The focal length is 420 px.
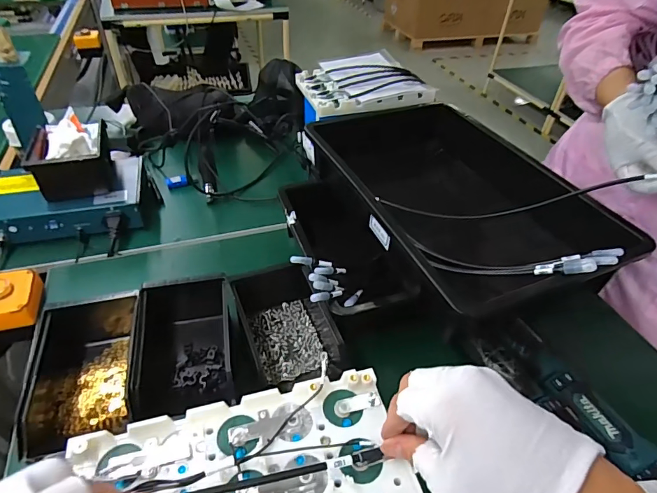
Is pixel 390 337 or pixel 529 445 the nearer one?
pixel 529 445

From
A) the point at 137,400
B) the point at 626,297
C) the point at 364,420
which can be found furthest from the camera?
the point at 626,297

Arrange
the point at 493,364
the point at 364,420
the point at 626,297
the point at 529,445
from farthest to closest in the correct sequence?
the point at 626,297, the point at 493,364, the point at 364,420, the point at 529,445

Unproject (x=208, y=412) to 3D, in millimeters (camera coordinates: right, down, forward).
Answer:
(-96, 132, 330)

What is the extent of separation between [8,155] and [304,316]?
2.187ft

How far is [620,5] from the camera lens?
0.582 meters

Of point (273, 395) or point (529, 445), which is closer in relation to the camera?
point (529, 445)

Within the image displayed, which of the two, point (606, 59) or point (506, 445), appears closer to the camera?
point (506, 445)

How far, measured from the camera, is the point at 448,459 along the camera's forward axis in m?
0.250

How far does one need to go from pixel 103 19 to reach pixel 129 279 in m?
1.542

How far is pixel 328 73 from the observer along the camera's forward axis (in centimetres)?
85.7

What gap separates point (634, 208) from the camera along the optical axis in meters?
0.559

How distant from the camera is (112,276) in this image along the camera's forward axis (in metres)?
0.642

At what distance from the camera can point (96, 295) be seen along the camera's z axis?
2.014 ft

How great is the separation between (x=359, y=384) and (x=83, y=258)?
1.717 ft

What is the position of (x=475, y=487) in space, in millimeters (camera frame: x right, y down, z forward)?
(85, 139, 240)

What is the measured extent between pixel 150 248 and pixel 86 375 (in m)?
0.227

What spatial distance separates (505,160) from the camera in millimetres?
649

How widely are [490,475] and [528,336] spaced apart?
1.133ft

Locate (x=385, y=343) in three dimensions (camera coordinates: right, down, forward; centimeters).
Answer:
(7.6, 12.9, 55.5)

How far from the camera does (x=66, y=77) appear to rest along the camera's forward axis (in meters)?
1.375

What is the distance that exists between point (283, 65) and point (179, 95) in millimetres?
246

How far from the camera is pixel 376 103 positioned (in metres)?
0.773
